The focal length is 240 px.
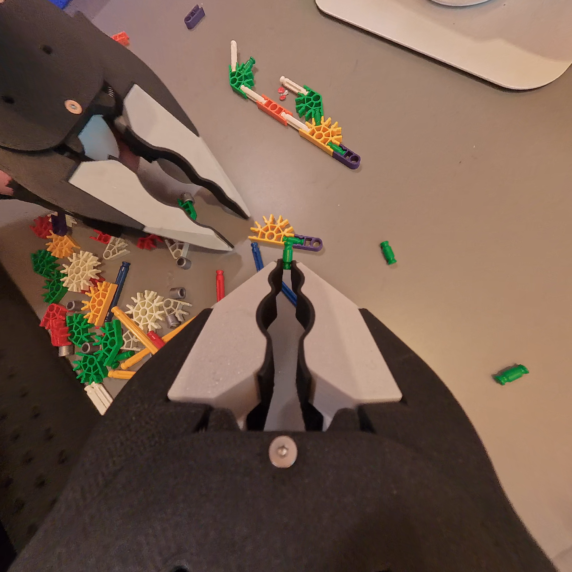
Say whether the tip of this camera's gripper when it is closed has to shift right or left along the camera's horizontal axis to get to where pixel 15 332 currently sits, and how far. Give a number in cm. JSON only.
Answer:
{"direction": "left", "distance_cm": 24.0}

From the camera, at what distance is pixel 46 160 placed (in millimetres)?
122

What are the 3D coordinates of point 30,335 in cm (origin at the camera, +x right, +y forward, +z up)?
(-22.7, 21.4, -4.4)

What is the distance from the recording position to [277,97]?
0.23m

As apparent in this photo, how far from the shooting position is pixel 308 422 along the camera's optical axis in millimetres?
171

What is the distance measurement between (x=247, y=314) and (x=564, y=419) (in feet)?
0.67

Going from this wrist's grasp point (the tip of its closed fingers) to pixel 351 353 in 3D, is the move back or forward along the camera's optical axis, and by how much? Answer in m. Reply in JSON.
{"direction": "back", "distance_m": 0.077}

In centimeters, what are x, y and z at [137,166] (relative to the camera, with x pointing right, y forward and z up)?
(-11.7, 18.8, 9.3)

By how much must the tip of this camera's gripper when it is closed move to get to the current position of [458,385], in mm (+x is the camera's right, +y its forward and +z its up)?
(114, 6, -80)

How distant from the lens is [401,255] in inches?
7.07

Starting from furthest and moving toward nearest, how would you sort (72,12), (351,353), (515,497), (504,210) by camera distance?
(72,12), (504,210), (515,497), (351,353)

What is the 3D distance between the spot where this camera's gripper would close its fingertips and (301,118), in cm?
15.1

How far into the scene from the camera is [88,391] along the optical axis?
0.20m

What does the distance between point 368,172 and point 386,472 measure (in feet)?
0.67

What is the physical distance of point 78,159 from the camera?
135 mm

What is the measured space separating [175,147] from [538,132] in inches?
10.19

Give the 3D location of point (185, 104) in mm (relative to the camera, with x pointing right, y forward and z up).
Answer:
(-102, 243, 185)

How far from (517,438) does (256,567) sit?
0.629 ft

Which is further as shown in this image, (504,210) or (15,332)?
(15,332)

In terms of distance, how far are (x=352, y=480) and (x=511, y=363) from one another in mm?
173

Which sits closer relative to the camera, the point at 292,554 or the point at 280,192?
the point at 292,554

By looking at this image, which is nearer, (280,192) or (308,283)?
(308,283)

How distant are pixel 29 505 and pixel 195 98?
369 millimetres

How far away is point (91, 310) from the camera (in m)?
0.21

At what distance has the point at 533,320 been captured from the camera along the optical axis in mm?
157

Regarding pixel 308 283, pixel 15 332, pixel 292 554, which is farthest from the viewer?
pixel 15 332

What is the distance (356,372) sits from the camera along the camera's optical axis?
0.07 m
